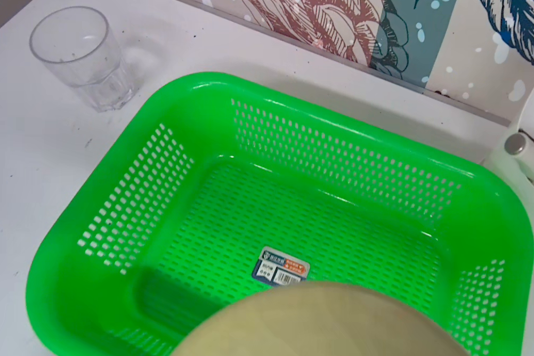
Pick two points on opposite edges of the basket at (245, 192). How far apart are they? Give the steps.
Actual span ≈ 40.1 cm
Edges: (50, 230), (532, 236)
Apparent span = √((532 - 50)² + (236 - 230)²) = 482 px
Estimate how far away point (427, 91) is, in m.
0.511
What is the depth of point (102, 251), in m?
0.327
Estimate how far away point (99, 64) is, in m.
0.399
